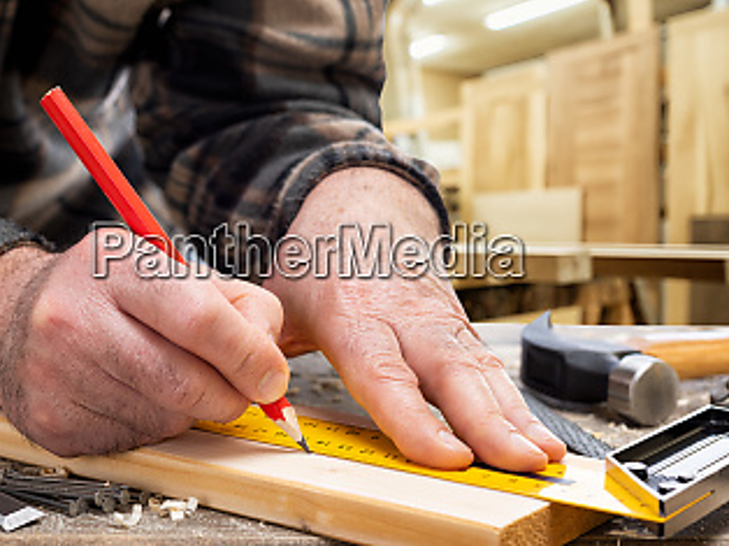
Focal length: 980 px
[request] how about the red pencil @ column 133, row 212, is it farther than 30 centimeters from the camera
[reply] yes
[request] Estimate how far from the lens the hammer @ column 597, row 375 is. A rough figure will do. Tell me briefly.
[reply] Maybe 49 centimeters.
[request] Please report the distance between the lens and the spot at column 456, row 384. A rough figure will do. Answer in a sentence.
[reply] It's roughly 41 centimeters from the lens.
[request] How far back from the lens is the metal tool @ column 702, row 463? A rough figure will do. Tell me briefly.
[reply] Depth: 35 centimeters.
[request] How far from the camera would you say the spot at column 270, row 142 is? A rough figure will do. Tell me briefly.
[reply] Approximately 57 centimeters.
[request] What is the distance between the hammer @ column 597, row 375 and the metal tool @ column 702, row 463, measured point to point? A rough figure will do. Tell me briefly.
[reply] Roughly 14 centimeters in a straight line.
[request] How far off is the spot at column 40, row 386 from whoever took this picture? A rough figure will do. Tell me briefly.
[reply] Approximately 38 centimeters.
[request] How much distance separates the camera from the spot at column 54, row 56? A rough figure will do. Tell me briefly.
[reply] Depth: 69 centimeters.
